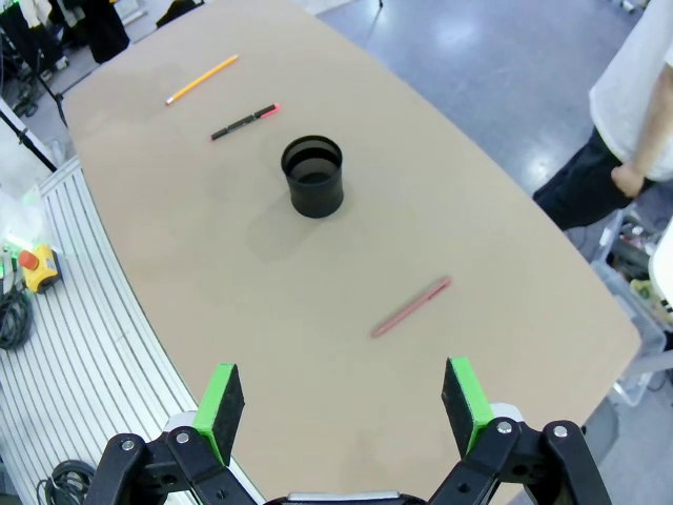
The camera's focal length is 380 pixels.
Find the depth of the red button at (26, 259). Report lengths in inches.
24.4in
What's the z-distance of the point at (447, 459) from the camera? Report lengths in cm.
45.5cm
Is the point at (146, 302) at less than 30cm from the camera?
nope
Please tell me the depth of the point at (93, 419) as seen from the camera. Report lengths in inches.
23.8in
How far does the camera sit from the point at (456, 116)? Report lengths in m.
1.803m
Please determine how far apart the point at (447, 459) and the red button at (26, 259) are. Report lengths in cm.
86.2cm
